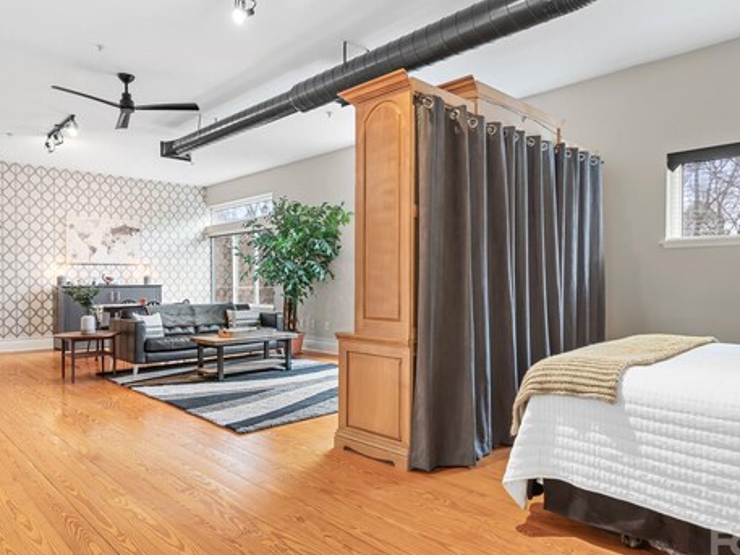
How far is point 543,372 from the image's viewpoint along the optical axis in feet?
7.90

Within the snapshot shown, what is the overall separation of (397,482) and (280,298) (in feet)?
21.1

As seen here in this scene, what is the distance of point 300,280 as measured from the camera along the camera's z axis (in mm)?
7701

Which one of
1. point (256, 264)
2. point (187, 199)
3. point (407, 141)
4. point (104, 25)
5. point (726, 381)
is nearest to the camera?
point (726, 381)

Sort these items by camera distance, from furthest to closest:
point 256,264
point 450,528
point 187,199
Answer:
point 187,199
point 256,264
point 450,528

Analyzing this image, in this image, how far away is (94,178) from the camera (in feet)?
30.8

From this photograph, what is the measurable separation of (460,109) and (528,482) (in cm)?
215

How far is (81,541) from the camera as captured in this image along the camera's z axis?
2253 mm

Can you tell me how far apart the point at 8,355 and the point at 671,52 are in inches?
363

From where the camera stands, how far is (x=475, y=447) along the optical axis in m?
3.27

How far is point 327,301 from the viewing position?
8.37 meters

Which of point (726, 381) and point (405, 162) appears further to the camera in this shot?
point (405, 162)

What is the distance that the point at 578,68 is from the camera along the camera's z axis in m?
5.03

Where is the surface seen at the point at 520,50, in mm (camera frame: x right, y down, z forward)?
(1271, -1918, 4614)

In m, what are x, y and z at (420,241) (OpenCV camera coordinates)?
(0.29, -0.21, 3.16)

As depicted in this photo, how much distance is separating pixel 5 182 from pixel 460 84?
7.99 meters

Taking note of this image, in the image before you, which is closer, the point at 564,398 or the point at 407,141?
the point at 564,398

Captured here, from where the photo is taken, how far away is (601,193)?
4.99m

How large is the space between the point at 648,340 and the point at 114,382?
5204 millimetres

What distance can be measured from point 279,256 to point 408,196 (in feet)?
15.6

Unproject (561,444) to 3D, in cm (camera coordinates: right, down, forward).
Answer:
(82, 71, 234)

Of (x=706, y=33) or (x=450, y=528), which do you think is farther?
(x=706, y=33)

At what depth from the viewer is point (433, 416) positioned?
10.6ft
